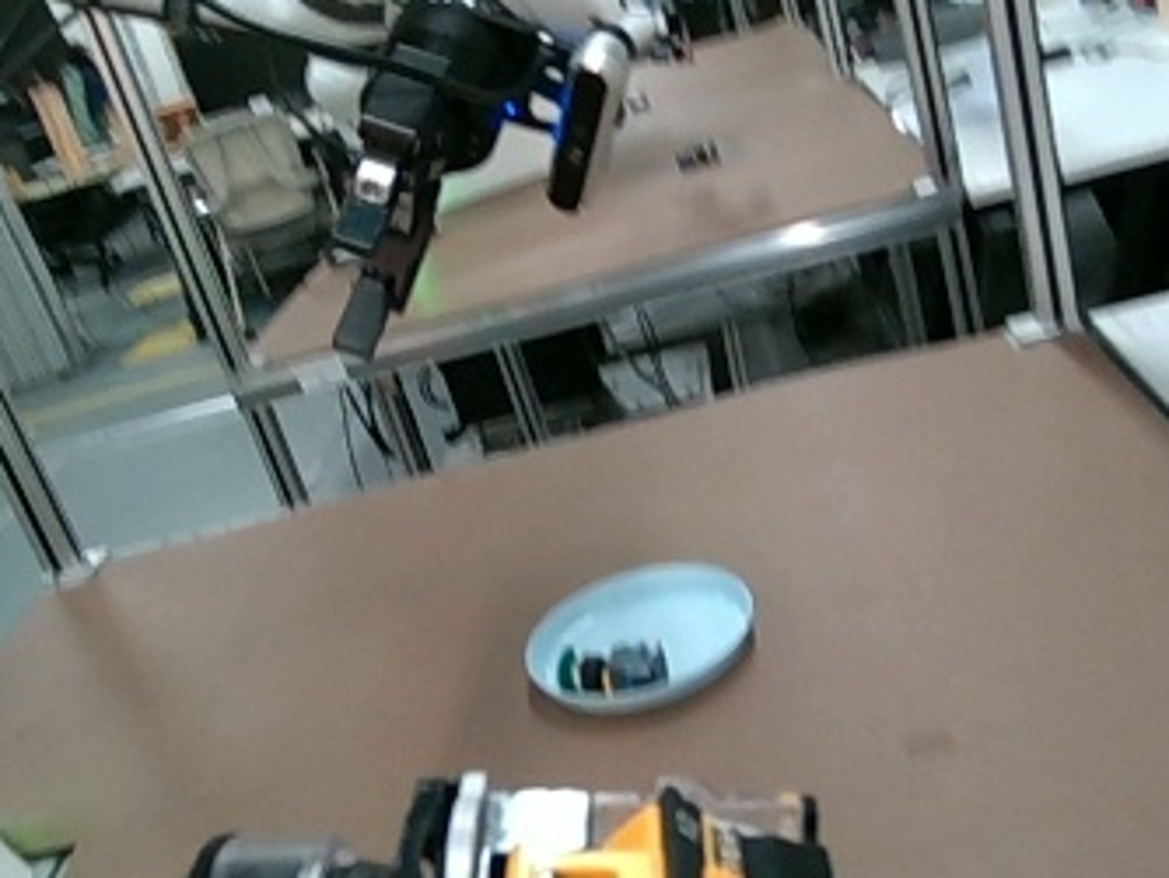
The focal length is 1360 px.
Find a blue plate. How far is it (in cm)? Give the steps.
Pixel: (677, 606)
Endpoints: (530, 671), (749, 608)
Size in the image = sqrt((749 - 530)**2 + (671 - 608)**2) = 228 px
True size ~ 17.8 cm
Distance = focal length * true size / size in the image = 1360 * 17.8 / 228 = 106.2 cm
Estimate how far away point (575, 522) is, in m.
1.329
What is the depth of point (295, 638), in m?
1.260
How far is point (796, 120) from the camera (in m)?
2.844
